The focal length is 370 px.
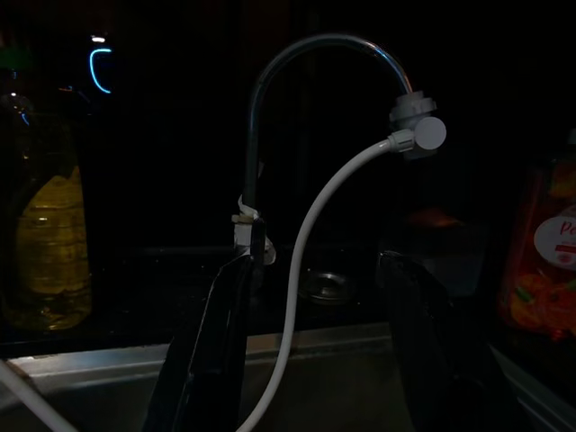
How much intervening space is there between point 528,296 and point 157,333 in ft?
1.338

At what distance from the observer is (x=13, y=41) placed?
0.296m

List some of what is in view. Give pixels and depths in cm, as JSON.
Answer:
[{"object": "tap", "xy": [253, 144], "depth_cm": 36.8}]

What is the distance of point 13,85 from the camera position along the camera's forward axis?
30.3 centimetres

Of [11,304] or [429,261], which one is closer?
[11,304]

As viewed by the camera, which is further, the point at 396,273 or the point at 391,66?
the point at 391,66

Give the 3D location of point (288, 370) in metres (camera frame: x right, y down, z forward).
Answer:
(0.001, 0.171, 0.384)

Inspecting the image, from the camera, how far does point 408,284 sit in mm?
89

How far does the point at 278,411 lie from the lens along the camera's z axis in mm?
385

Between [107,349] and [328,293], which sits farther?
[328,293]

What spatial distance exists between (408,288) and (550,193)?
0.397m

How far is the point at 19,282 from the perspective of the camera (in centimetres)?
35.3

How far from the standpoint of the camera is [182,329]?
7.4cm

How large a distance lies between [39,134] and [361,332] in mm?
381

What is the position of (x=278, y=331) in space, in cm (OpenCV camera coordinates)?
(-1.0, 13.5, 39.8)

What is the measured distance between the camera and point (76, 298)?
1.202 ft

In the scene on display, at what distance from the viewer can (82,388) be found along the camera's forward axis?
32.8cm

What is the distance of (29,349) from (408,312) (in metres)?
0.385
